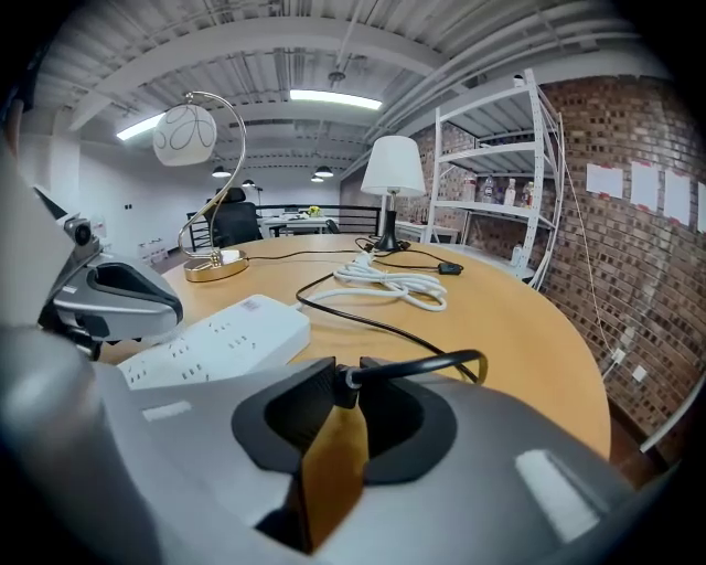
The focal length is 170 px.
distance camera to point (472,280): 33 centimetres
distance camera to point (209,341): 11 centimetres
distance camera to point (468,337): 17 centimetres
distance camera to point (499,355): 14 centimetres
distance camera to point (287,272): 33 centimetres
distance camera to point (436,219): 204 centimetres
